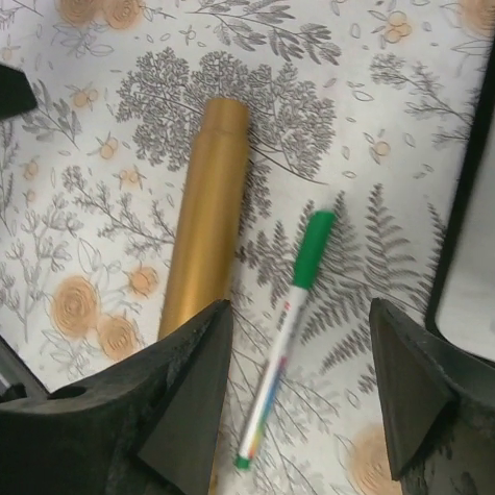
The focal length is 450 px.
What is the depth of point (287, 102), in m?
0.26
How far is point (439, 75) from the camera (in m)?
0.23
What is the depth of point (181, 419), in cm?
9.5
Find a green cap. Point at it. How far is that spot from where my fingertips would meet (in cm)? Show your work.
Where the fingertips would meet: at (299, 310), depth ≈ 14.9 cm
Green cap: at (321, 223), depth ≈ 23.4 cm
Forward = object depth - fingertip depth = 23.4 - 14.9 = 8.5 cm
Right of the fingertips ≈ 1.1 cm
Down from the fingertips ≈ -3.5 cm
Distance = sqrt(forward^2 + right^2 + down^2) = sqrt(8.5^2 + 1.1^2 + (-3.5)^2) = 9.3 cm
